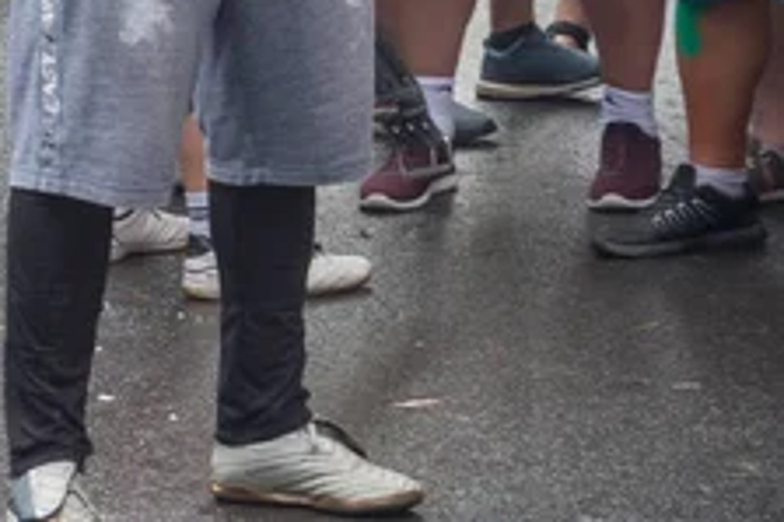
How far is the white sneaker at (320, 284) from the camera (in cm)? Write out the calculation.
Edge pixels: (180, 276), (371, 276)
Actual size parallel to the image plane ≈ 36.0 cm
Apparent size = 371 - 180 = 191 px
Focal length ≈ 3630 px
Distance from the camera = focal length × actual size / apparent size = 3630 × 36.0 / 191 = 684.2 cm
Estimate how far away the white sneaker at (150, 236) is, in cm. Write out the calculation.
Edge pixels: (112, 238), (188, 228)
Actual size parallel to the image plane ≈ 15.3 cm
Apparent size = √((188 - 112)² + (238 - 228)²) = 77 px
Distance from the camera = focal length × actual size / apparent size = 3630 × 15.3 / 77 = 721.3 cm
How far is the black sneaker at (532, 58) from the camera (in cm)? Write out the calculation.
Edge pixels: (479, 67), (599, 67)
Actual size parallel to the image plane ≈ 29.2 cm
Apparent size = 599 - 479 = 120 px
Distance from the camera = focal length × actual size / apparent size = 3630 × 29.2 / 120 = 883.3 cm
